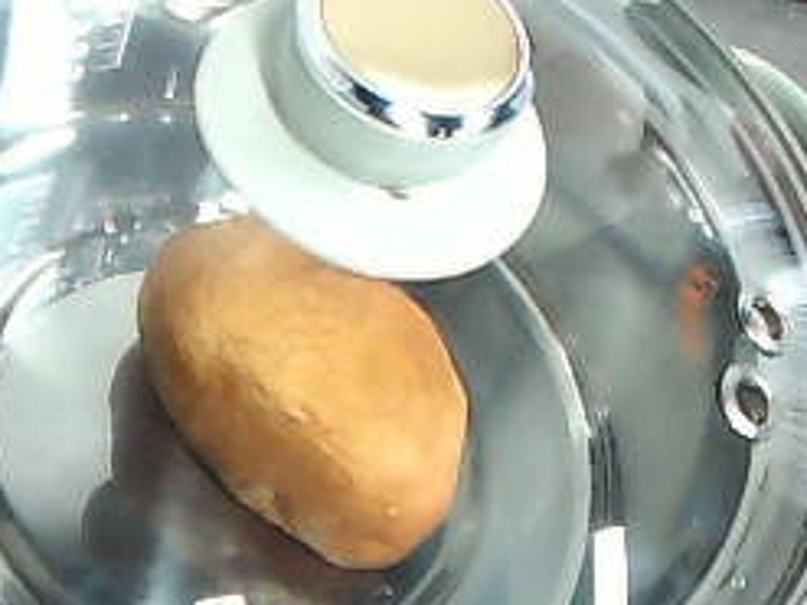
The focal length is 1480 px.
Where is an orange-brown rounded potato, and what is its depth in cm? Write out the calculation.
Pixel: (305, 377)
Edge pixels: (144, 278), (456, 486)
Apparent span = √((456 − 144)² + (486 − 278)²) = 375 px
Real span ≈ 9.0 cm
Distance from the camera = focal length × real span / apparent span = 1480 × 9.0 / 375 = 35.5 cm
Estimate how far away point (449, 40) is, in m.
0.269
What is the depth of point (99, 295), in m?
0.403
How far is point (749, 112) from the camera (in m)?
0.369
